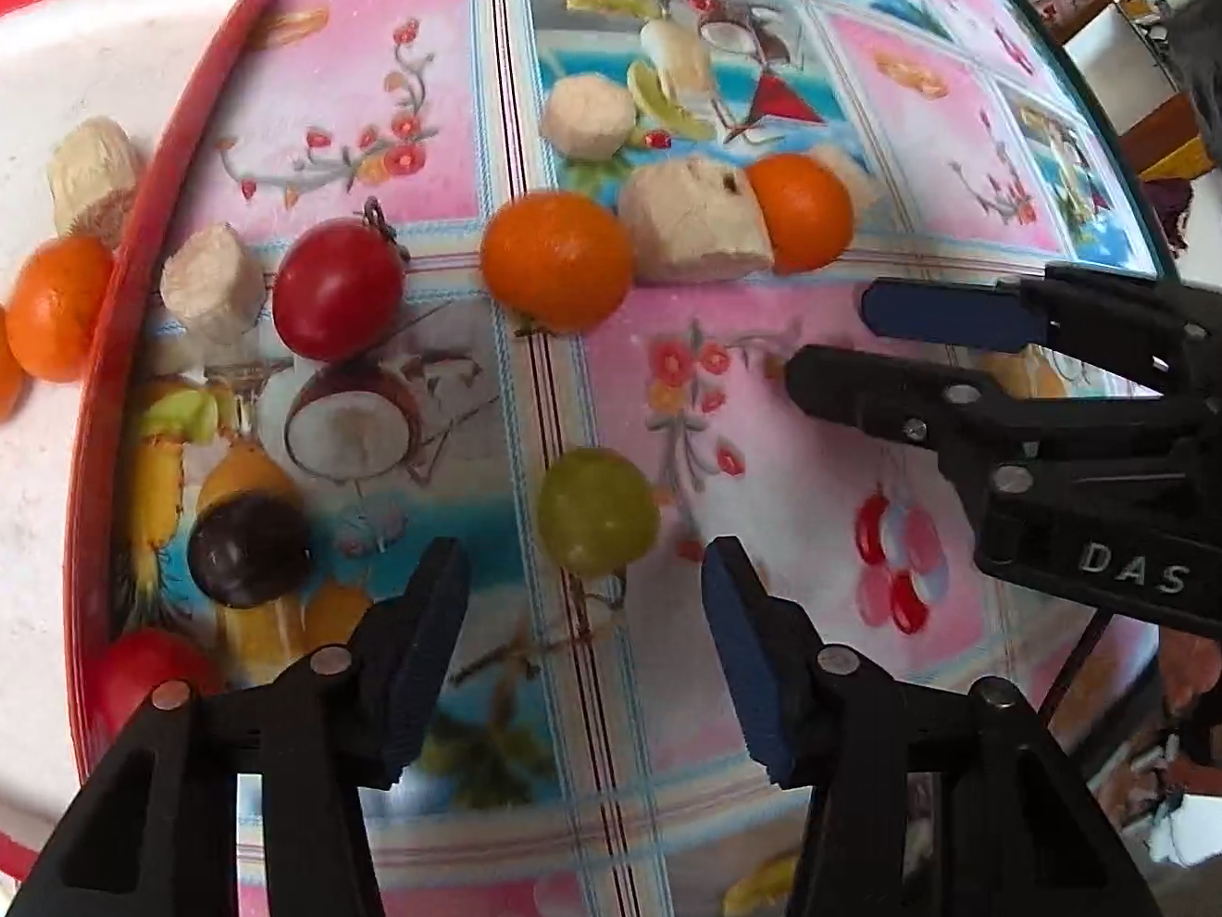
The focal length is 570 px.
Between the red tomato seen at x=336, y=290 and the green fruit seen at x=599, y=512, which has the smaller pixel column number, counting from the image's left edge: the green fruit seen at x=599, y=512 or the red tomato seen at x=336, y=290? the red tomato
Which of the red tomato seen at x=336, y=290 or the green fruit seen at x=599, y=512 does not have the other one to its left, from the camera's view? the red tomato
